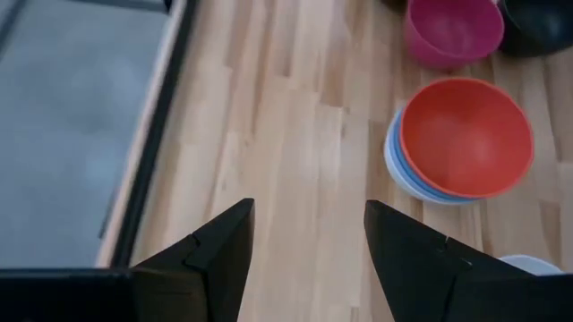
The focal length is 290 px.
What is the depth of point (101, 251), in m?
0.392
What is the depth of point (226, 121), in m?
0.465
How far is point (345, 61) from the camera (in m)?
0.508
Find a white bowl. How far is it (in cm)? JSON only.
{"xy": [534, 265], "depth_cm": 34.7}
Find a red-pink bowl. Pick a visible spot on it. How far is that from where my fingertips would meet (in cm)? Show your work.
Where the fingertips would meet: pixel (315, 214), depth ≈ 11.0 cm
Red-pink bowl: pixel (454, 27), depth ≈ 50.1 cm
Forward = object depth - fingertip depth = 50.1 - 11.0 = 39.1 cm
Right of the fingertips ≈ 28.0 cm
Down from the fingertips ≈ -25.7 cm
Straight-line distance = sqrt(forward^2 + right^2 + down^2) = sqrt(39.1^2 + 28.0^2 + (-25.7)^2) = 54.5 cm
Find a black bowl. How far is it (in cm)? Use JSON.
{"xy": [538, 19], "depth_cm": 51.0}
